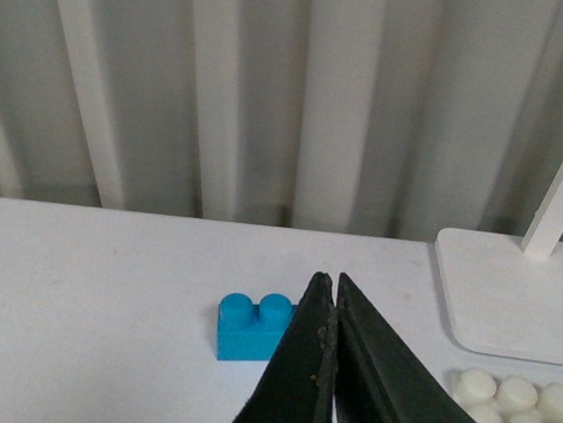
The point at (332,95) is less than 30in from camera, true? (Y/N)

Y.

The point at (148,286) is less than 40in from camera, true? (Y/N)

Y.

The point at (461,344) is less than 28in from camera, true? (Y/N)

Y.

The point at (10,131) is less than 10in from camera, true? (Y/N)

N.

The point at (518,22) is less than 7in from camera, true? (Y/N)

N.

